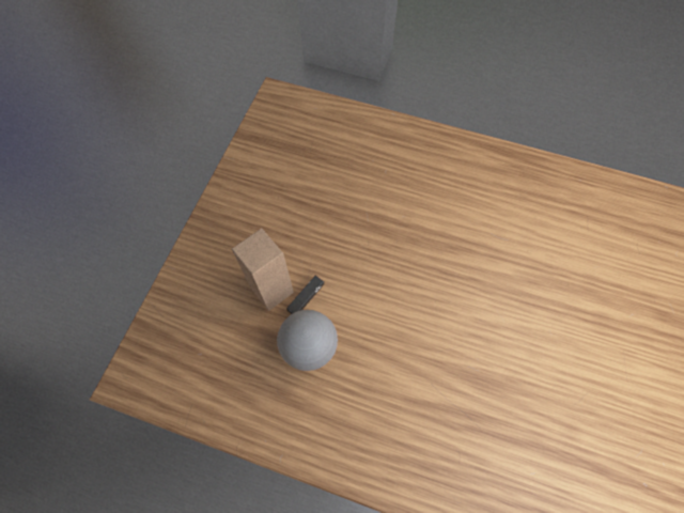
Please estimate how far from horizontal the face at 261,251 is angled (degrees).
approximately 0°
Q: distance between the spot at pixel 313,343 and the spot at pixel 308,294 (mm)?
approximately 89 mm
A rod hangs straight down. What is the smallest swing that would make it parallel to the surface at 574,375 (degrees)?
approximately 90°
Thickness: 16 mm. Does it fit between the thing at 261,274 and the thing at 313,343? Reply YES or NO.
YES
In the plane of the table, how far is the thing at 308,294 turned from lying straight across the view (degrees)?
approximately 52°
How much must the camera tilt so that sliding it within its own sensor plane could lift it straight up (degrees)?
approximately 65°
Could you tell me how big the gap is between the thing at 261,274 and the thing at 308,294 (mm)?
approximately 9 mm
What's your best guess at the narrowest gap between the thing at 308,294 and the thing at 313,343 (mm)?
approximately 12 mm
